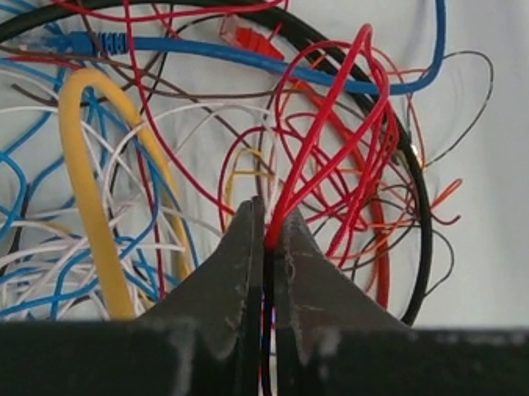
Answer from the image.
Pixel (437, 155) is 0 centimeters above the table.
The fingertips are 13 centimeters off the table.
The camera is 25 centimeters above the table.
